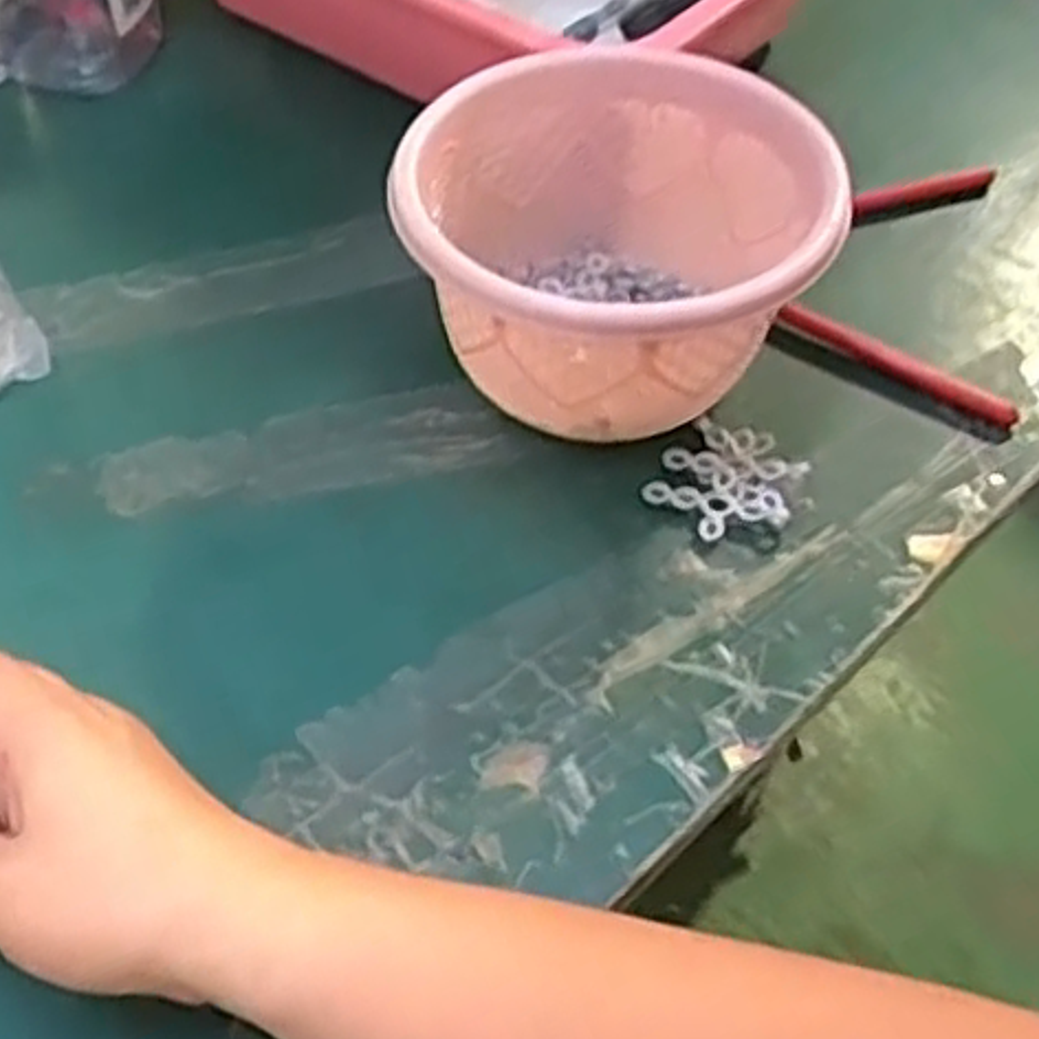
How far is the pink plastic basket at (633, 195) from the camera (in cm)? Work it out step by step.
Endpoints: (387, 215), (852, 215)
True span ~ 16.5 cm
Apparent span = 852 - 387 = 465 px
Focal length ~ 1300 px
Depth = focal length * true span / apparent span = 1300 * 16.5 / 465 = 46.1 cm
